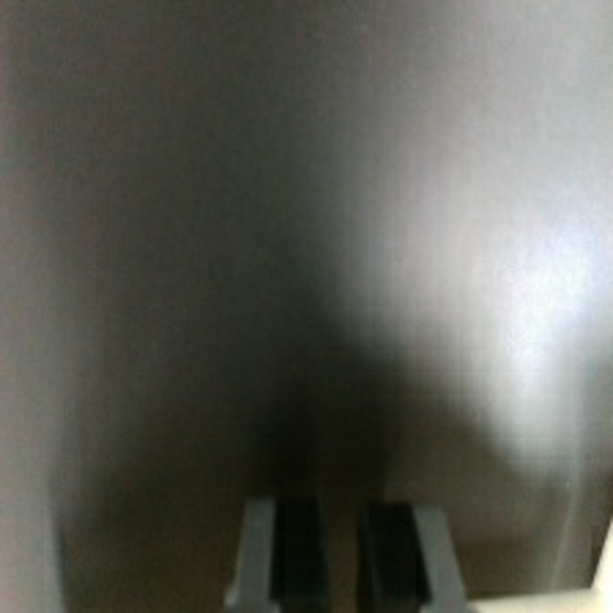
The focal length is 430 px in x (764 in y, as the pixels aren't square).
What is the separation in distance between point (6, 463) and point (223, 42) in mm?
58

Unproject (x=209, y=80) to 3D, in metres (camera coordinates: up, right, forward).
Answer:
(0.018, -0.015, 0.064)

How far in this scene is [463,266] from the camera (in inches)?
3.04

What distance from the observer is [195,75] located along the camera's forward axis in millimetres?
63

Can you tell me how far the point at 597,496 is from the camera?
0.319 feet

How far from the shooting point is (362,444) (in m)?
0.086

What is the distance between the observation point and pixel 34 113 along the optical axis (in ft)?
0.204

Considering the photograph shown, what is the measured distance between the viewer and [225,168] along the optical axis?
2.66 inches

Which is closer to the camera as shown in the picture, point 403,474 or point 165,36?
point 165,36

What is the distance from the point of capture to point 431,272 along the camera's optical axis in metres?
0.077

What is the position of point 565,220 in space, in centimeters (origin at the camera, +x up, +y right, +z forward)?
(0.8, 4.5, 7.7)

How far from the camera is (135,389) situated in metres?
0.077

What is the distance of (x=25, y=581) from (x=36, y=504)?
0.48 inches

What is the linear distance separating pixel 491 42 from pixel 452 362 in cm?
3.3

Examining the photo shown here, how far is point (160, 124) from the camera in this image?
0.065 m

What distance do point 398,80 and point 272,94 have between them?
1.9 cm

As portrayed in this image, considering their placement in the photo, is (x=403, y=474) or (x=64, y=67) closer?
(x=64, y=67)

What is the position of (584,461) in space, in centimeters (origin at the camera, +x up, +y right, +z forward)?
(-1.9, 5.9, 9.4)

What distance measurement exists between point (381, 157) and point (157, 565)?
2.50 inches

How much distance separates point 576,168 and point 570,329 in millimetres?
19
